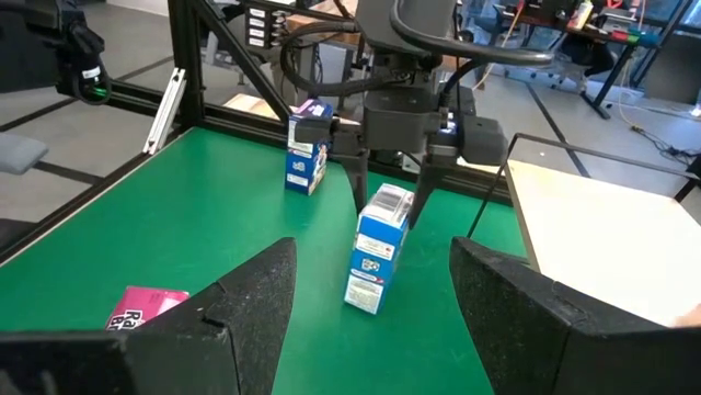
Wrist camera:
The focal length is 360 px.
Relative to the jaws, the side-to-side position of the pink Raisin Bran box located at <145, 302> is 0.141 m to the left.
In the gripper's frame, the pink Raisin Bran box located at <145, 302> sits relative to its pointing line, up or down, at 0.089 m down.
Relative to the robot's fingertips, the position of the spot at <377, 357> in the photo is lower.
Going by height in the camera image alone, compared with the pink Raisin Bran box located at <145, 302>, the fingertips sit higher.
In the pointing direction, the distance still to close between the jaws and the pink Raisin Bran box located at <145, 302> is 0.091 m.
